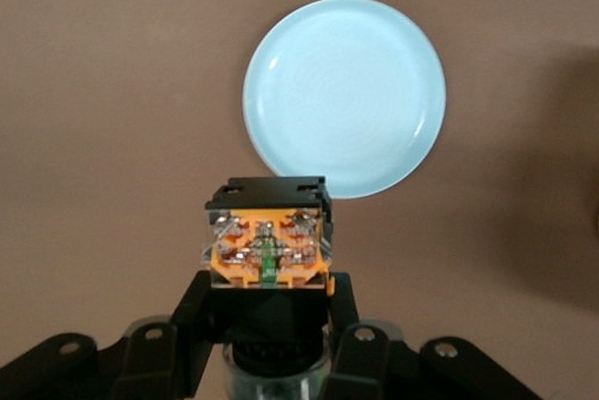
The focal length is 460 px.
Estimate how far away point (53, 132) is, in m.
0.446
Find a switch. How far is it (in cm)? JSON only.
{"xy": [269, 242], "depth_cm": 13.0}
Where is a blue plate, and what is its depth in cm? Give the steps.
Pixel: (343, 96)
Edge pixels: (252, 56), (438, 135)
Apparent size = sqrt((438 - 252)^2 + (135 - 56)^2) = 202 px
True size ≈ 18.9 cm
Distance = focal length * true size / apparent size = 460 * 18.9 / 202 = 43.0 cm
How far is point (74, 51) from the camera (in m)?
0.436
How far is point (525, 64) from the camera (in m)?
0.438
